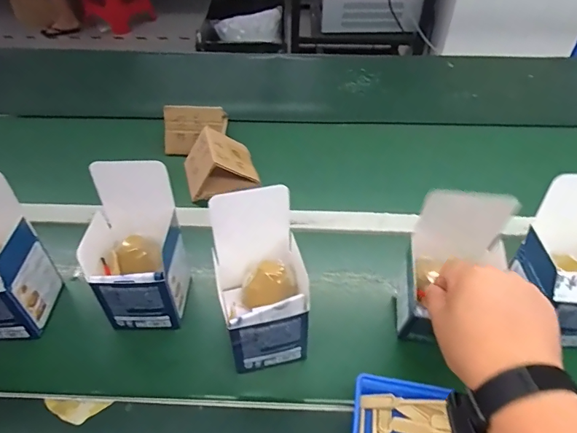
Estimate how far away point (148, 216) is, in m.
0.422
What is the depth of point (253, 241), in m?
0.387
